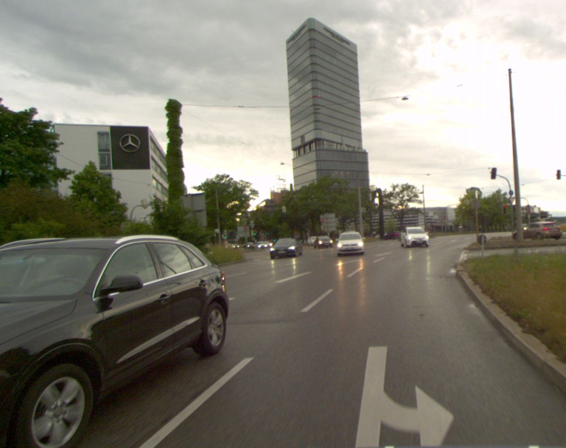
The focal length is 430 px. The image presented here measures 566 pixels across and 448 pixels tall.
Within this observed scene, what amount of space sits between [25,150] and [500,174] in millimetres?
37386

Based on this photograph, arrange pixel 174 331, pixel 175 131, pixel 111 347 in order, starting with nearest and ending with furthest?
pixel 111 347
pixel 174 331
pixel 175 131

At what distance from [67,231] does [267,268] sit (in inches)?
359

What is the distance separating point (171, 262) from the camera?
5541 millimetres

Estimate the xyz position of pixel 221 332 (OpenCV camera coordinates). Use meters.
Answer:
(-0.74, 1.48, 6.19)

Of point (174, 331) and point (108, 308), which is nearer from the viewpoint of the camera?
point (108, 308)

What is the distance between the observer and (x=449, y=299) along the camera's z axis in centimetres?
892

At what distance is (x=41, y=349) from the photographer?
352 cm

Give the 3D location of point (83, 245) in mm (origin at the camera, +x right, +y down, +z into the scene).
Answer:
(-10335, 1216, 26995)

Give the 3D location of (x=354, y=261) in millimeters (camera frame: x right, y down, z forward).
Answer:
(3742, 1896, 21184)

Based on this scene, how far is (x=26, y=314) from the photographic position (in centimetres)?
458

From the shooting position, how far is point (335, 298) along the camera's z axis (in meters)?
10.5

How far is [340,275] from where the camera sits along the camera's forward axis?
1546 centimetres

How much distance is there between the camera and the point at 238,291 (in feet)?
43.2

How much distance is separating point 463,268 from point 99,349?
1241cm

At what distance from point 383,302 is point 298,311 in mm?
1869

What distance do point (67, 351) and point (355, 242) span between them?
76.2 ft

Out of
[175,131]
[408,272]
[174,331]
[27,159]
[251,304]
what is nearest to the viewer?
[174,331]

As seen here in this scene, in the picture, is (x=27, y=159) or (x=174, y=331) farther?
(x=27, y=159)

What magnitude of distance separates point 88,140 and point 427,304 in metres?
81.4

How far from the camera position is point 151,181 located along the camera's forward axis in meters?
82.2

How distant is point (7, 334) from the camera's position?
11.9 feet

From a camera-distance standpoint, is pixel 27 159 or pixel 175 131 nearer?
pixel 175 131
